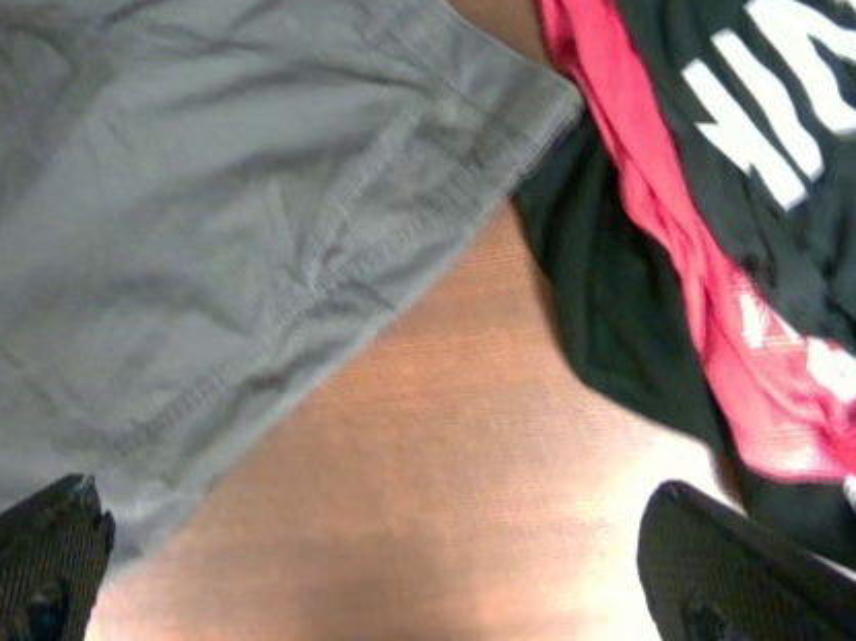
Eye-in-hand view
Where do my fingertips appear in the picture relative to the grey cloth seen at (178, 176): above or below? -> Below
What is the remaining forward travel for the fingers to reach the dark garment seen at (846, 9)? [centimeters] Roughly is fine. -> Roughly 29 cm
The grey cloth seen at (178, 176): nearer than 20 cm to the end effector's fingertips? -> No
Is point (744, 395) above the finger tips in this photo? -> Yes
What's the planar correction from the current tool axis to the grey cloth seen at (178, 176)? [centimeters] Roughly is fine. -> Left: 12 cm, then down: 5 cm
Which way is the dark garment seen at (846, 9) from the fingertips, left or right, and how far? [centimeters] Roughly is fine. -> Right: 24 cm
